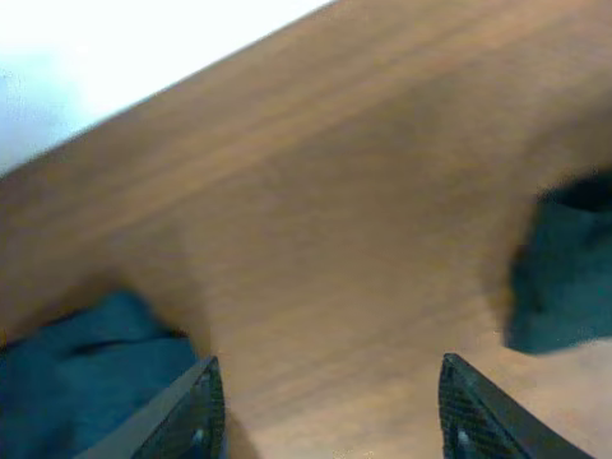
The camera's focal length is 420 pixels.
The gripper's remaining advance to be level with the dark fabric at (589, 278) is 8.2 inches.
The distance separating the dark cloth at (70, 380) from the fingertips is 17.2 inches.
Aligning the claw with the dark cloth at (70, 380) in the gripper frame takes 10.6 inches left and 9.9 inches down.
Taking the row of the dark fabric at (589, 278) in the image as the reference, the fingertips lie below it.
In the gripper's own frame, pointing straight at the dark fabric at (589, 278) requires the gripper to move down.
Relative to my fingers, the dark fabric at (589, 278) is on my right.
